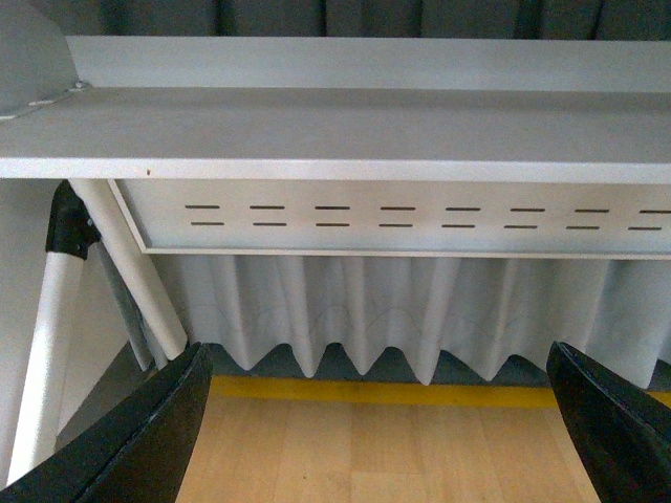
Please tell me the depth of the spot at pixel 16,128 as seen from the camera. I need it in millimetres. Roughly 431 mm.
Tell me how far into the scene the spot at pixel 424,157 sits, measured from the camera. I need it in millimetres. 365 mm.
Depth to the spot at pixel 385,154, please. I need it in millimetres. I'd say 370 mm.
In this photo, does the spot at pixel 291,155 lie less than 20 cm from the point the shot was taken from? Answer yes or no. No
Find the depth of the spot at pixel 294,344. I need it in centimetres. Approximately 74.8 cm.
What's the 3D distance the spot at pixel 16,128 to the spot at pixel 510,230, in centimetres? Around 59.5 cm, point to point.
